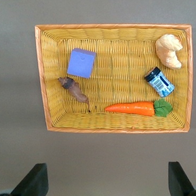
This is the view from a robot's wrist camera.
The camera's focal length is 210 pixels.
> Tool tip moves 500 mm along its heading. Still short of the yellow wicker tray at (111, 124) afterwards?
No.
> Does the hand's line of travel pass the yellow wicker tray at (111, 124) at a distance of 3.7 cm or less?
No.
